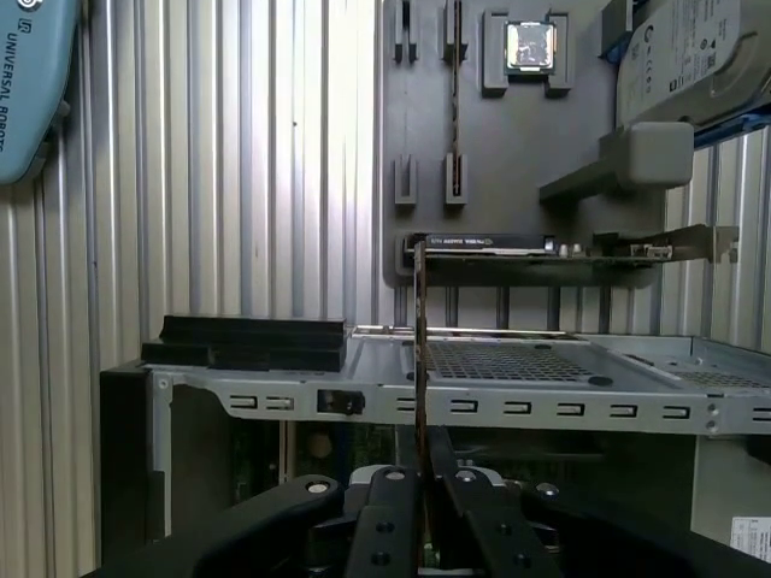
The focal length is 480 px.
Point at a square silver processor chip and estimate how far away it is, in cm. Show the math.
Position in the image: (531, 47)
Opposite edges: (506, 47), (554, 47)
Span in the image = 554 - 506 = 48 px
True span ≈ 3.4 cm
Depth = focal length * true span / span in the image = 480 * 3.4 / 48 = 34.0 cm
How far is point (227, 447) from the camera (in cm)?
34.9
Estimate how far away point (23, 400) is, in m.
0.367
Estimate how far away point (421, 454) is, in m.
0.142
